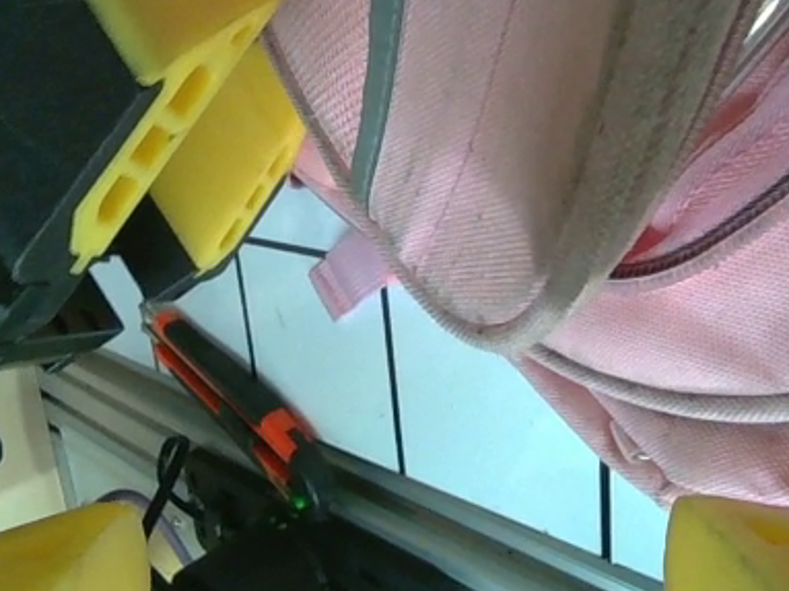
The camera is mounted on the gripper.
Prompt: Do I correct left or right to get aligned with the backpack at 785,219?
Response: I'm going with right.

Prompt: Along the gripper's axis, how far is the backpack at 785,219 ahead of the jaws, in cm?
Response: 4.2 centimeters or so.

